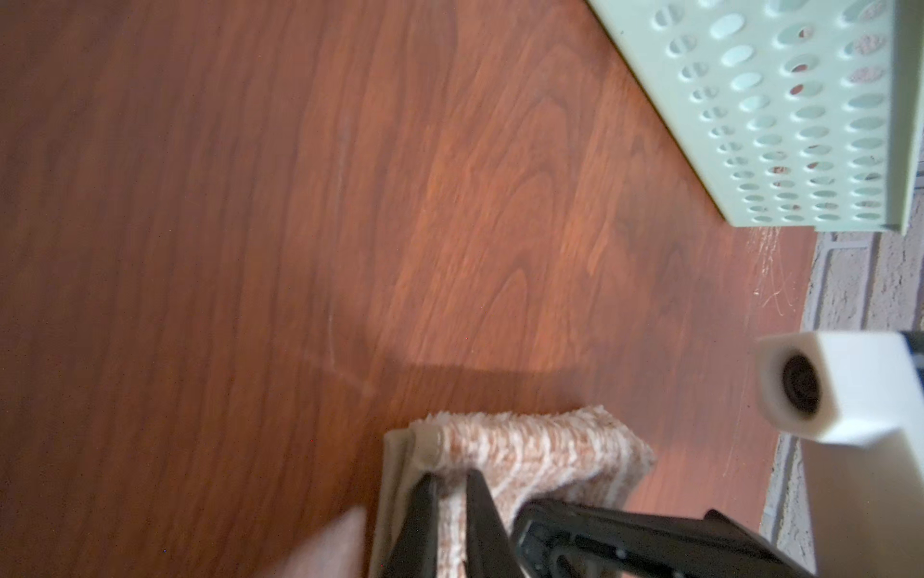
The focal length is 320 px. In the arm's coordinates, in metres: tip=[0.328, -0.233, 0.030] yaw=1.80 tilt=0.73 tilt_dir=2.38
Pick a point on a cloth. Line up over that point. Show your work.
Cloth: pixel (572, 456)
Going straight down, the gripper lands at: (455, 476)
Offset right in the picture: about 0.050 m
Offset up in the picture: about -0.009 m (measured parallel to the ground, though from here the point appears above the landing spot)
Picture right, in the arm's axes = (cos(yaw), sin(yaw)) = (cos(1.80), sin(1.80)) = (-0.227, 0.974)
Picture up, in the arm's axes = (-sin(yaw), cos(yaw)) = (-0.974, -0.227)
Move = offset right * picture right + offset up * picture up = 0.050 * (-0.227, 0.974) + (-0.009) * (-0.974, -0.227) = (-0.003, 0.051) m
Target = tip + move = (0.328, -0.233) + (-0.003, 0.051) = (0.325, -0.182) m
Distance to move = sqrt((-0.003)^2 + 0.051^2) = 0.051 m
Lined up before the move (within 0.02 m)? 0.051 >= 0.02, so no
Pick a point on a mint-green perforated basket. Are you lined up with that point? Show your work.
Mint-green perforated basket: pixel (784, 91)
Going straight down, the gripper lands at: (455, 476)
Offset right in the picture: about 0.134 m
Offset up in the picture: about 0.123 m
Picture right, in the arm's axes = (cos(yaw), sin(yaw)) = (cos(1.80), sin(1.80)) = (-0.227, 0.974)
Picture up, in the arm's axes = (-sin(yaw), cos(yaw)) = (-0.974, -0.227)
Move = offset right * picture right + offset up * picture up = 0.134 * (-0.227, 0.974) + 0.123 * (-0.974, -0.227) = (-0.150, 0.103) m
Target = tip + move = (0.328, -0.233) + (-0.150, 0.103) = (0.178, -0.130) m
Distance to move = sqrt((-0.150)^2 + 0.103^2) = 0.182 m
Lined up (within 0.02 m)? 0.182 >= 0.02, so no
